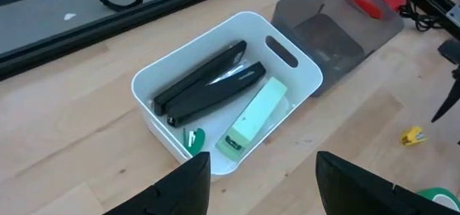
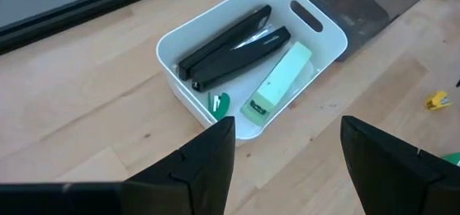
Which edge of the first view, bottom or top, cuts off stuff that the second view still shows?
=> Bottom.
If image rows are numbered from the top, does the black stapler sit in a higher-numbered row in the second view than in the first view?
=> No.
